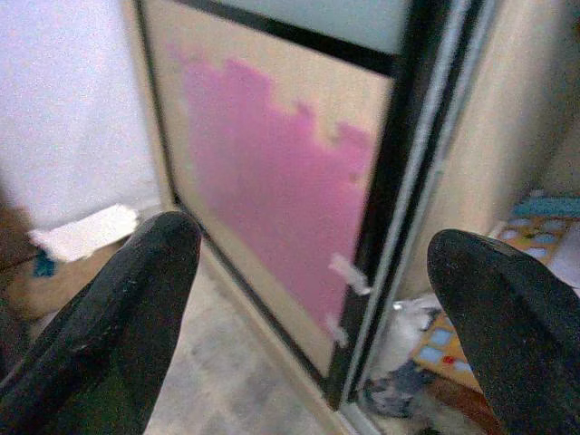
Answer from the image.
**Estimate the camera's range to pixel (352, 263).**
About 49.1 cm.

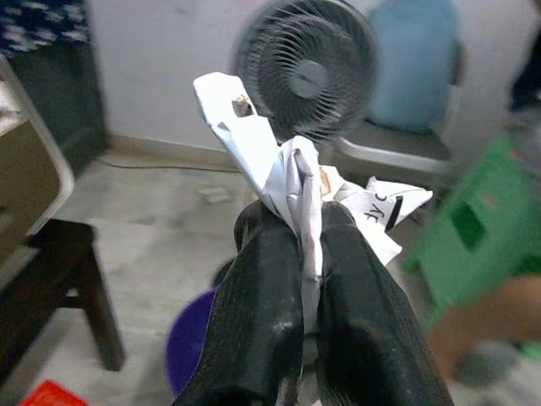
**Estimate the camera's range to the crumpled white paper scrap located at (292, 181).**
About 7.4 cm.

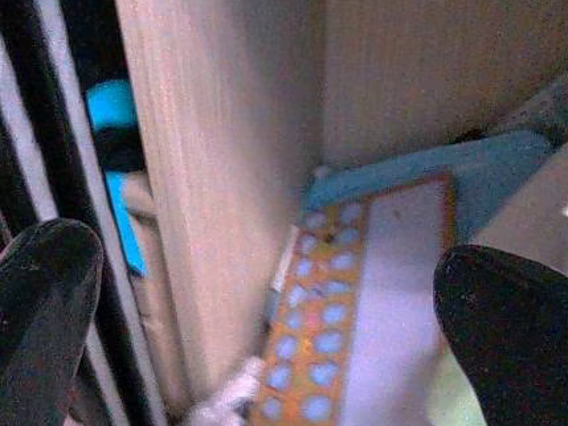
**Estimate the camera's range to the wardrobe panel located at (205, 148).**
About 45.7 cm.

